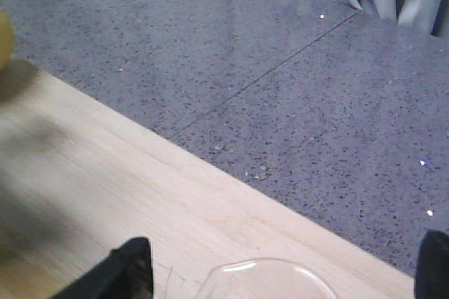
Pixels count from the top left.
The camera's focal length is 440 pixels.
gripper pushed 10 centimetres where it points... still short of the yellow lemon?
yep
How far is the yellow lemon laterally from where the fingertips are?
left by 18.5 centimetres
